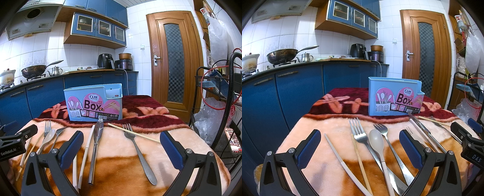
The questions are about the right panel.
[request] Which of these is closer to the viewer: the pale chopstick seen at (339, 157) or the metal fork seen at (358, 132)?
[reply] The pale chopstick
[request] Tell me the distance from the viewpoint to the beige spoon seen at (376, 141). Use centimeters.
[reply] Approx. 16.7 cm
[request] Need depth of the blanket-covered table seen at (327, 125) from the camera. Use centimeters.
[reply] Approx. 21.9 cm
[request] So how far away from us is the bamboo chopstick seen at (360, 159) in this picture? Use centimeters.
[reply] Approx. 13.2 cm
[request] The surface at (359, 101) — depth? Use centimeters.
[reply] Approx. 37.4 cm
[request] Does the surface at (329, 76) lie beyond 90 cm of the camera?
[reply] Nope
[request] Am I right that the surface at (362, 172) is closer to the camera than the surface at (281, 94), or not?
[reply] Yep
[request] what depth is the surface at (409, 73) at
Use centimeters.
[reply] Approx. 128.1 cm
